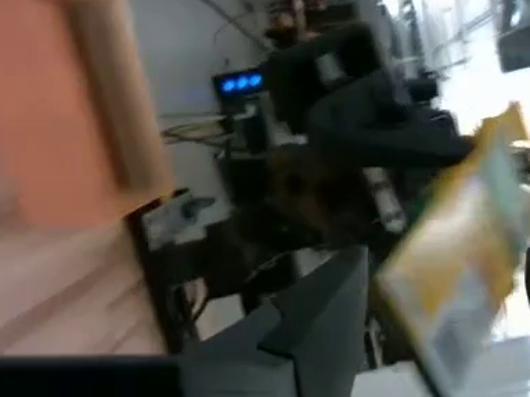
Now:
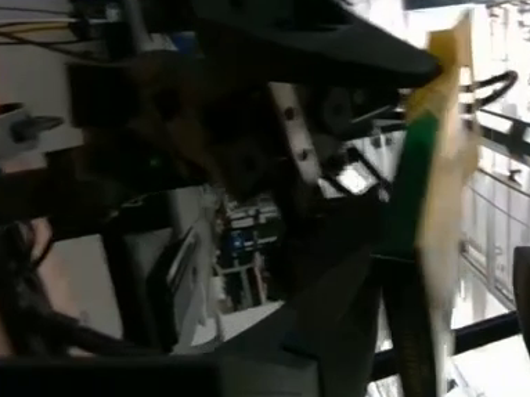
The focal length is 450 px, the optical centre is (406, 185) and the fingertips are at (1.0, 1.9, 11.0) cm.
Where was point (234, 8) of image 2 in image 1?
[334, 117]
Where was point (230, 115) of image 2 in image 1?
[336, 188]
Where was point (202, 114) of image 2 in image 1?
[318, 190]
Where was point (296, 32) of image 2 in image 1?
[375, 130]
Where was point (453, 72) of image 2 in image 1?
[484, 153]
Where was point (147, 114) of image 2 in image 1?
[279, 192]
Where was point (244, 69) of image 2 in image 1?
[342, 160]
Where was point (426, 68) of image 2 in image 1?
[458, 152]
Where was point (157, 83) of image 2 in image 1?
[286, 169]
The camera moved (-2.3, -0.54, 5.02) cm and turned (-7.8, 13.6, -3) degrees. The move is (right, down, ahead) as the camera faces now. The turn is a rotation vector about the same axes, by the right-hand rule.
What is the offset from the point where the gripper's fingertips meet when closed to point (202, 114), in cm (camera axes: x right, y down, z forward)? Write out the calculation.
Same point in image 1: (318, 190)
Lens distortion: small
Without the rotation = (318, 190) rotated by (7.8, -13.6, 3) degrees = (199, 118)
Disparity in y = 118 − 114 = 4 px, too small to triangulate
Depth ≈ 19.8 cm
Right of the camera = (x − centre x) × depth ÷ focal length = (202 − 406) × 19.8 ÷ 450 = -9.0 cm
Down from the camera = (y − centre y) × depth ÷ focal length = (114 − 185) × 19.8 ÷ 450 = -3.1 cm
From the fingertips = (right, down, depth) − fingertips = (-9.0, -3.1, 19.8) − (1.0, 1.9, 11.0) = (-10.0, -5.0, 8.8) cm
Between the fingers? no
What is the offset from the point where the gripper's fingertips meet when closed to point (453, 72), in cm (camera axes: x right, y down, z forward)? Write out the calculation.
Same point in image 1: (484, 153)
Lens distortion: small
Without the rotation = (484, 153) rotated by (7.8, -13.6, 3) degrees = (380, 92)
Disparity in x = 380 − 453 = -73 px
Pixels from centre = 380 − 406 = -26 px
Depth = (focal length × move right − pixels from centre × move ahead) ÷ disparity = (450 × (-2.3) − (-26) × 5.02) ÷ (-73) = (-1035 − (-130.52)) ÷ (-73) = -904.48 ÷ (-73) = 12.4 cm
Right of the camera = (x − centre x) × depth ÷ focal length = (453 − 406) × 12.4 ÷ 450 = 1.3 cm
Down from the camera = (y − centre y) × depth ÷ focal length = (72 − 185) × 12.4 ÷ 450 = -3.1 cm
From the fingertips = (right, down, depth) − fingertips = (1.3, -3.1, 12.4) − (1.0, 1.9, 11.0) = (0.3, -5.0, 1.4) cm
Between the fingers? no
